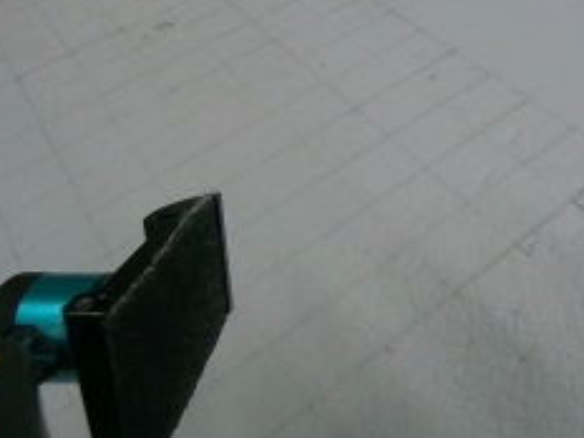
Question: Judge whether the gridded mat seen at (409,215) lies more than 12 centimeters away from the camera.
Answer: yep

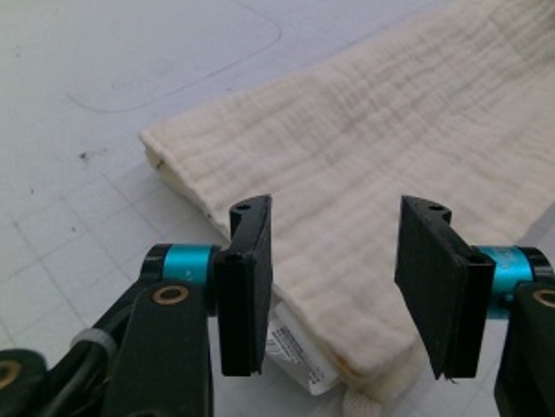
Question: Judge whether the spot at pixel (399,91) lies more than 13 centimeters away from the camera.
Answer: yep

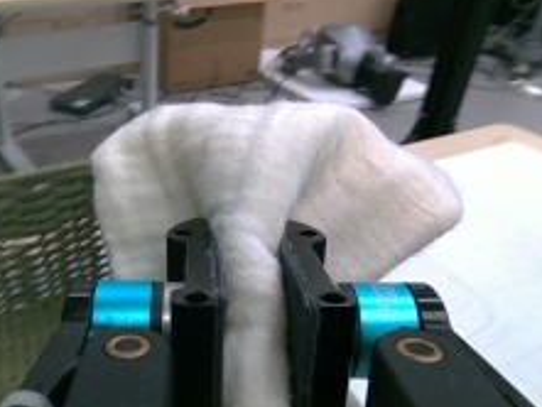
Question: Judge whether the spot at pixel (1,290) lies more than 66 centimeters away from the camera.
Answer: nope

